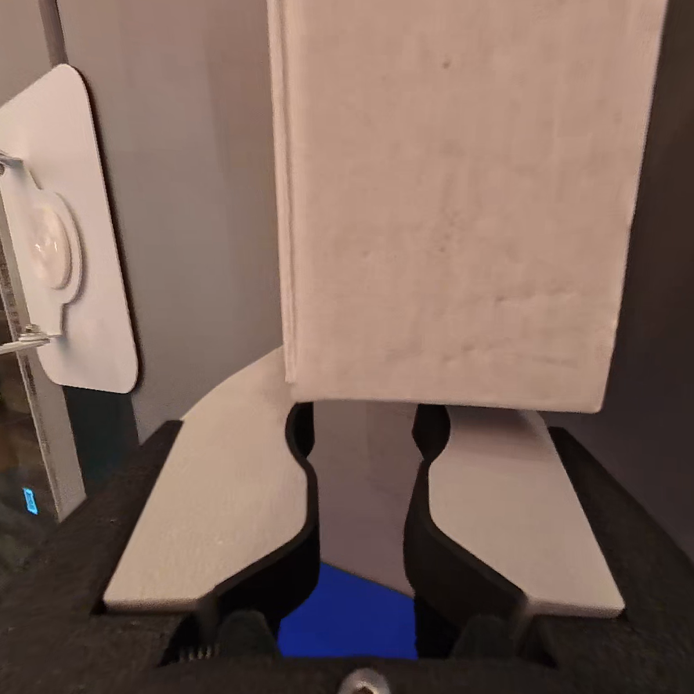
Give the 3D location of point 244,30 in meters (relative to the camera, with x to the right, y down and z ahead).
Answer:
(-0.047, -0.150, 0.237)

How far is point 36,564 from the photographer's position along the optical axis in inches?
2.64

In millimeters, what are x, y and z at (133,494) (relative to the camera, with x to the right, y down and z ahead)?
(-35, 25, 78)

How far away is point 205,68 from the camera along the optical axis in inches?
10.15

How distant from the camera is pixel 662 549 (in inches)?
2.58

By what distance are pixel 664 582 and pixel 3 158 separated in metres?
0.467

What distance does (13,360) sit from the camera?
8.270ft

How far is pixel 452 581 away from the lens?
6.7cm

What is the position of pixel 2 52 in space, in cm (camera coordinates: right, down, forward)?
(-26.0, -22.2, 38.8)

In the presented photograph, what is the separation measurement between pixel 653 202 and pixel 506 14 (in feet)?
0.376

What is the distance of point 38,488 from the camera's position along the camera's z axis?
2703 millimetres

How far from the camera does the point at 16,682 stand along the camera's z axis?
5.4cm

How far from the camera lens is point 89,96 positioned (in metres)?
0.326

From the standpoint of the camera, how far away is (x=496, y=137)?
6.6cm
